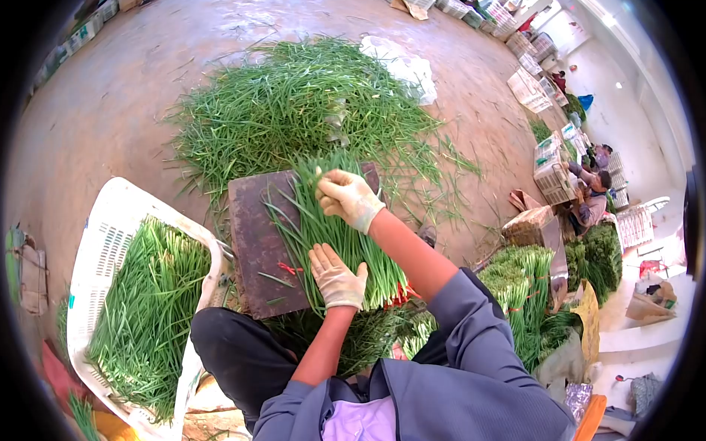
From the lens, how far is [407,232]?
1.272 feet

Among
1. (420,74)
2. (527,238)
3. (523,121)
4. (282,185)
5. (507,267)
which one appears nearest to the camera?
(282,185)

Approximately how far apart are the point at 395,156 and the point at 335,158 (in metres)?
0.533

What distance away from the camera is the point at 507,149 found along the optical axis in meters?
1.566

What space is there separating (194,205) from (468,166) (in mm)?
1467

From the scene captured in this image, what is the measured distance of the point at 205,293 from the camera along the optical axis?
15.36 inches

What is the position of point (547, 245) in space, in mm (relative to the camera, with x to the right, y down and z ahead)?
(1063, 132, 913)

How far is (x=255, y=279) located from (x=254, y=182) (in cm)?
25.2

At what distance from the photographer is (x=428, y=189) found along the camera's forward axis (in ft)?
3.594

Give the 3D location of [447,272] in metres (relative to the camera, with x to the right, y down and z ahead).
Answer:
(0.169, 0.093, 0.377)

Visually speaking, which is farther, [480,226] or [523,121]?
[523,121]

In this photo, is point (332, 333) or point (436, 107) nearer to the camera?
point (332, 333)

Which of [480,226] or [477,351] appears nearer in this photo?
[477,351]

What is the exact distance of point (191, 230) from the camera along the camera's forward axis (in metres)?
0.418

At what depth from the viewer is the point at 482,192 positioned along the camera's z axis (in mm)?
1235

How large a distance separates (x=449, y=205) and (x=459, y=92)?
1104 mm

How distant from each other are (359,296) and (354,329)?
337 mm

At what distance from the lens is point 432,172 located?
112.1 cm

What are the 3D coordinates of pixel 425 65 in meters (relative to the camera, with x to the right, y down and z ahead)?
(0.483, -1.034, 1.213)

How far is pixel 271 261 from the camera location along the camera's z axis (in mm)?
533

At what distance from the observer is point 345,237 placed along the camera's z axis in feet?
1.802

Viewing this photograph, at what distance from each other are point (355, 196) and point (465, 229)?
3.061 feet

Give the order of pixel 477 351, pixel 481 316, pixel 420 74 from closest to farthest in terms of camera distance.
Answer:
pixel 477 351, pixel 481 316, pixel 420 74
